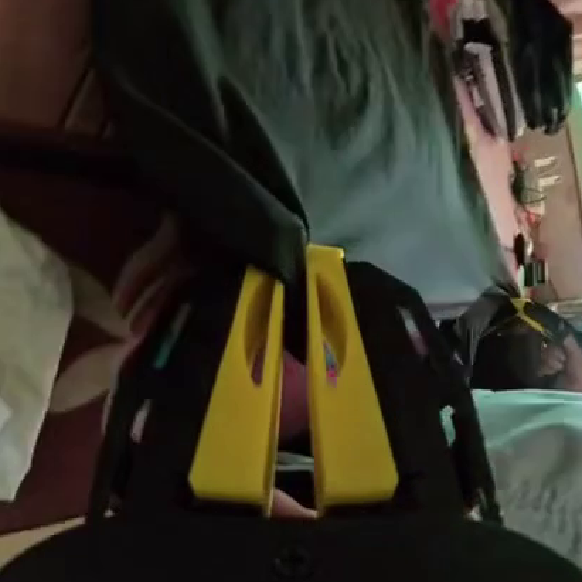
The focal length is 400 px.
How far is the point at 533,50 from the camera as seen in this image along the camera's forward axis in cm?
68.6

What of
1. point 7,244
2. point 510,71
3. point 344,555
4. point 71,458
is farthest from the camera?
point 510,71

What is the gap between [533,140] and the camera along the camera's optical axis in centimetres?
119.5

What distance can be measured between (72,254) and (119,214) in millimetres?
32

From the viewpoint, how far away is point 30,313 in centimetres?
13.8

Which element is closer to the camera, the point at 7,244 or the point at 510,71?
the point at 7,244

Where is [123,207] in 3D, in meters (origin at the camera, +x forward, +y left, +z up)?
(0.193, 0.087, 0.042)

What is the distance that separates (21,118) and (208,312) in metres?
0.145

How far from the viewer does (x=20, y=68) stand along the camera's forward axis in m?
0.147

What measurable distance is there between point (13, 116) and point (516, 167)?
1.356 metres

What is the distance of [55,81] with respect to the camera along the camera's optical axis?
16.2cm

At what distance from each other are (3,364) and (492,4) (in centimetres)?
110.9

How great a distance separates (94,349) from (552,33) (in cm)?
100.7

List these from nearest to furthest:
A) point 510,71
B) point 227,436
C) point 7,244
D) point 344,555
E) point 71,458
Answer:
point 344,555 → point 227,436 → point 7,244 → point 71,458 → point 510,71

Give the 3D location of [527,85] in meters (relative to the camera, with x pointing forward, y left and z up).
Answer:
(0.768, -0.567, 0.478)

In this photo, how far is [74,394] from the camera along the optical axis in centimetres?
17.2

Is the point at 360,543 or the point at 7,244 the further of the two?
the point at 7,244

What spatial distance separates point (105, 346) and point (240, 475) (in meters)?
0.144

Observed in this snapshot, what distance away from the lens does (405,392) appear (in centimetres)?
8.0

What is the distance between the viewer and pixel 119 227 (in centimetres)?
19.1

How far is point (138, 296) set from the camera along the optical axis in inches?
7.76

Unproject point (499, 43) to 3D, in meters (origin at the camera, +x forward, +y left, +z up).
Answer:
(0.709, -0.469, 0.545)

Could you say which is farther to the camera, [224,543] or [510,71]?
[510,71]
